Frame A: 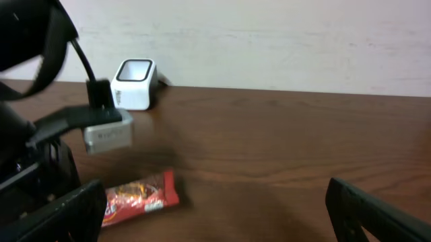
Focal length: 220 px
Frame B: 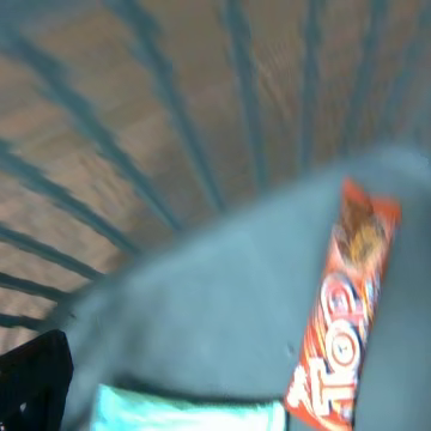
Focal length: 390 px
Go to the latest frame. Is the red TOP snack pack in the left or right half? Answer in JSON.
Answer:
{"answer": "right"}
